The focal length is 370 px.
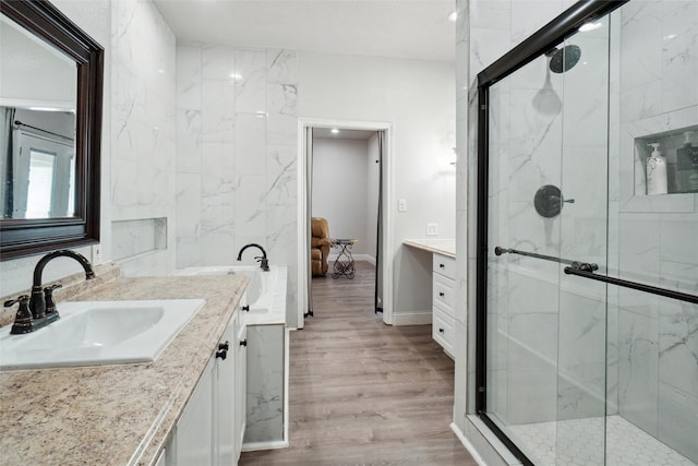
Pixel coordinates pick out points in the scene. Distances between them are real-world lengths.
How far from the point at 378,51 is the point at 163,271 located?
277 cm

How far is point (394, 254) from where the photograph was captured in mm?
3783

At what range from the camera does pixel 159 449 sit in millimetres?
548

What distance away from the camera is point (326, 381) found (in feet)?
8.23

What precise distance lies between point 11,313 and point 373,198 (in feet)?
21.9

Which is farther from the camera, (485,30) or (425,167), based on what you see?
(425,167)

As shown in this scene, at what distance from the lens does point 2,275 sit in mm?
1140

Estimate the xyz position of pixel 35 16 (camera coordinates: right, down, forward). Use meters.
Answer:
(-1.07, -0.74, 1.27)

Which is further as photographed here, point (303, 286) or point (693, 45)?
point (303, 286)

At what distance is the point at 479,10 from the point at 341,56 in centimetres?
199

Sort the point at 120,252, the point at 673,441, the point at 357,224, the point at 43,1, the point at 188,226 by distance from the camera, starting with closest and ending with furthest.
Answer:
the point at 43,1 < the point at 673,441 < the point at 120,252 < the point at 188,226 < the point at 357,224

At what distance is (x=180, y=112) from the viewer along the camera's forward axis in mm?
3338

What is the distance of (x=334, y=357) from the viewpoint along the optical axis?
2.92 meters

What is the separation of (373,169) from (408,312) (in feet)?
13.7

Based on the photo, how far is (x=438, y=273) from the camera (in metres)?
3.06

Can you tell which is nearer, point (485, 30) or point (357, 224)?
point (485, 30)

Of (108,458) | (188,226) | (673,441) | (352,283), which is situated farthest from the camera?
(352,283)

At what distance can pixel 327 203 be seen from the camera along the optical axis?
7805 millimetres

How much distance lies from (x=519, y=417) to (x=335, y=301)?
3080mm

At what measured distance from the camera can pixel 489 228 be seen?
185 centimetres

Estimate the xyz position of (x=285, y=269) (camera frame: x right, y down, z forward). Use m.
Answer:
(-0.58, 0.33, 3.38)

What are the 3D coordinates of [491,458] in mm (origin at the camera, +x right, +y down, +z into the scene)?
(640, 1015, 1668)

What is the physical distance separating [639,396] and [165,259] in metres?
3.24
